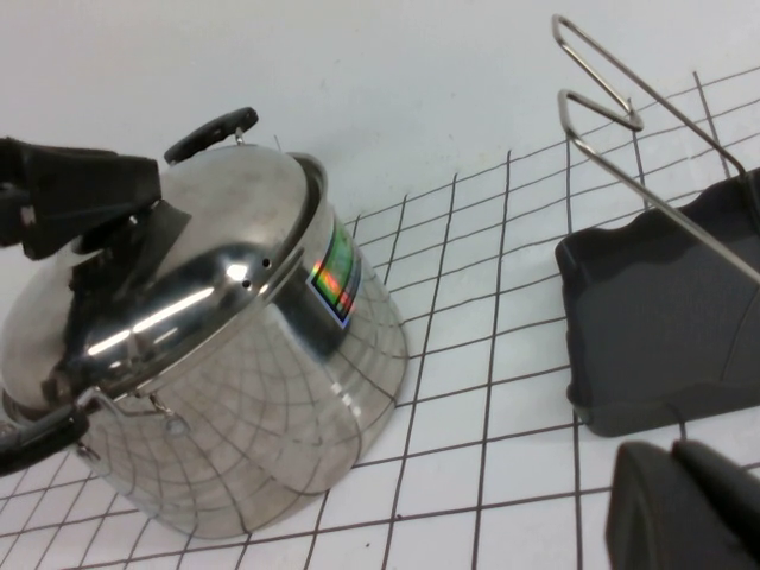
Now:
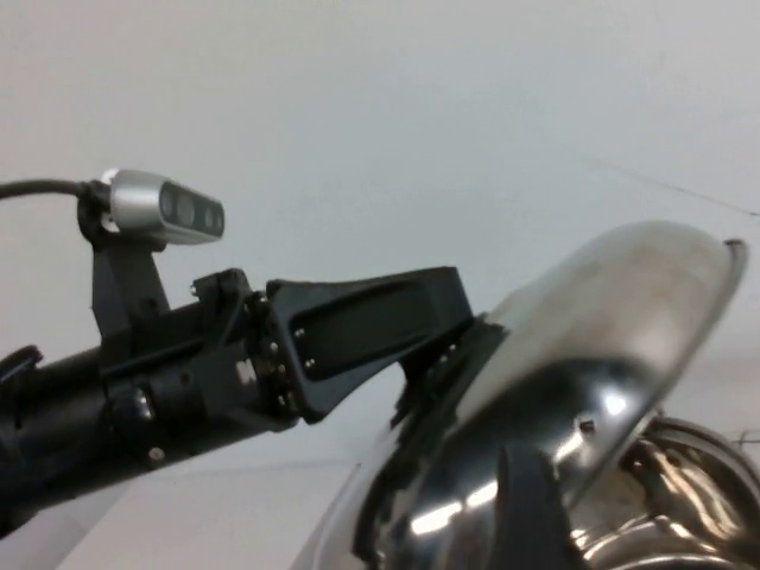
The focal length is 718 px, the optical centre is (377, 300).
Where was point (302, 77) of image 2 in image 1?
out of view
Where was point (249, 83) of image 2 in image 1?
out of view
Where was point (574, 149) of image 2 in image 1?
out of view
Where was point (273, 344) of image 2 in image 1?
moved
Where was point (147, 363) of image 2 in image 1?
moved
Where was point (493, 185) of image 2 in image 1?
out of view
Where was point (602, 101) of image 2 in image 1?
out of view
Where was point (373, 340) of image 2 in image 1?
moved
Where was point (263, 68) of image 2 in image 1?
out of view
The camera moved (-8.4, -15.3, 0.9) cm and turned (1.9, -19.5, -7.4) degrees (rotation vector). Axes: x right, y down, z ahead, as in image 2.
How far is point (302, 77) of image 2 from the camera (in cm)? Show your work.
Match in image 1: out of view, so can't triangulate
Estimated depth ≈ 59.6 cm
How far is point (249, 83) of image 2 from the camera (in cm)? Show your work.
Match in image 1: out of view, so can't triangulate
Estimated depth ≈ 62.2 cm
